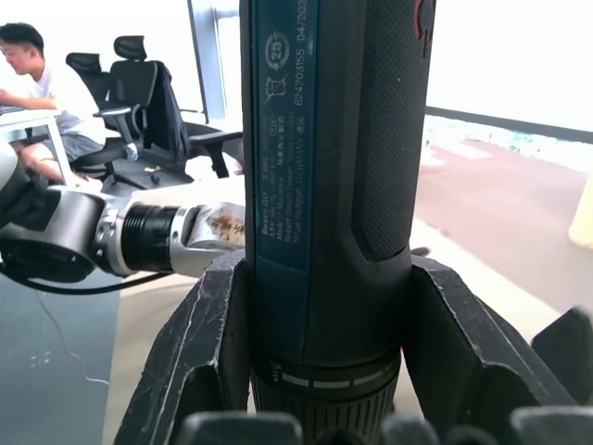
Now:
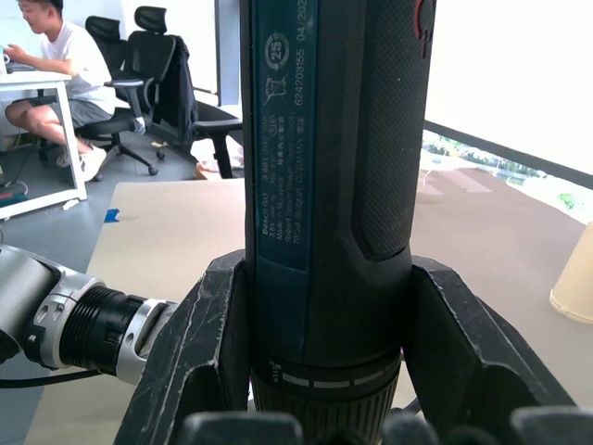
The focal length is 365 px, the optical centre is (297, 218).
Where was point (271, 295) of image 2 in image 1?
on the gripper
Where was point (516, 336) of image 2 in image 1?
on the gripper
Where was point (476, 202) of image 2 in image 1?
[479, 167]
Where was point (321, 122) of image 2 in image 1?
on the gripper
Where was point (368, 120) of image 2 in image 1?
on the gripper
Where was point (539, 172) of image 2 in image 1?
[533, 135]
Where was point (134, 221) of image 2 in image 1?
hidden
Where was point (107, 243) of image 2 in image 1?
hidden
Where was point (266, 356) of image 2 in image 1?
on the gripper
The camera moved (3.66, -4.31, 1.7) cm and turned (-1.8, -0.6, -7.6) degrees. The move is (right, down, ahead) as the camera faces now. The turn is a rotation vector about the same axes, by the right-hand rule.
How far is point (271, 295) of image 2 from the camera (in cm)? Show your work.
Same point in image 1: it moves with the camera, so can't triangulate
Estimated depth: about 7.5 cm
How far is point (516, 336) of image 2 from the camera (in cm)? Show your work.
Same point in image 1: it moves with the camera, so can't triangulate
Estimated depth: about 6.1 cm
